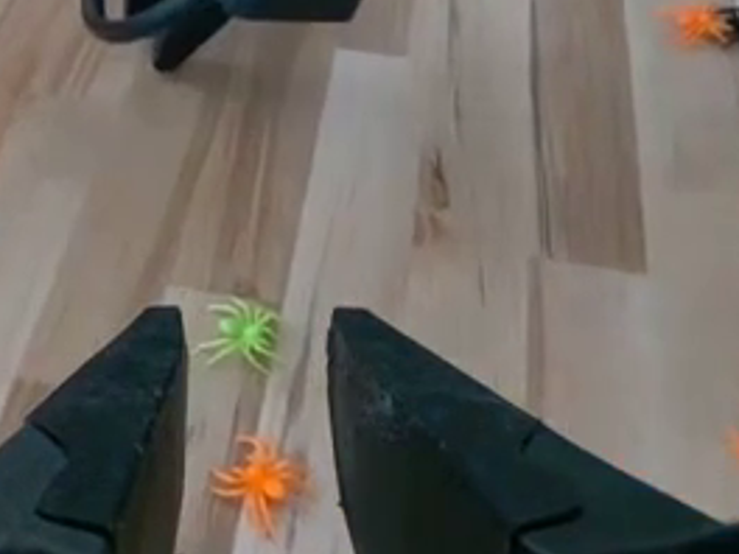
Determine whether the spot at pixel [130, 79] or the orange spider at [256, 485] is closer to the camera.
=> orange spider at [256, 485]
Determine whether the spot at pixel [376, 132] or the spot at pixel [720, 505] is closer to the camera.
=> spot at pixel [720, 505]
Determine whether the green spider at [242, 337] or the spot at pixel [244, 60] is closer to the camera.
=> green spider at [242, 337]
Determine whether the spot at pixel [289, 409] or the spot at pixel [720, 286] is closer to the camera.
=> spot at pixel [289, 409]
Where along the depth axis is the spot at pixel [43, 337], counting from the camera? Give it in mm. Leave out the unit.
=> 321
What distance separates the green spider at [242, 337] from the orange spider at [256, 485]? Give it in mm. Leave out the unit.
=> 55
